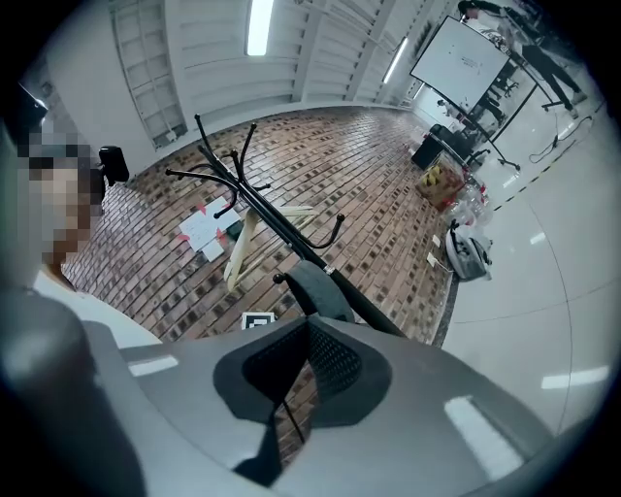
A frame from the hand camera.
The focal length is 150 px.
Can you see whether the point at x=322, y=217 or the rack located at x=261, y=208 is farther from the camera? The point at x=322, y=217 is more distant.
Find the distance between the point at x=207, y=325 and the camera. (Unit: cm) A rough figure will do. Somewhere near 52 cm.
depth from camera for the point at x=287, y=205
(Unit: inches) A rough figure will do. The camera is 33 in from the point at x=287, y=205.
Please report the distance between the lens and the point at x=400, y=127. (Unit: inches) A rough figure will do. It's roughly 84 in from the lens.
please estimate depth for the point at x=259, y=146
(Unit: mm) 996 mm from the camera.
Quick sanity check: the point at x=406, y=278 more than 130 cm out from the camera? no
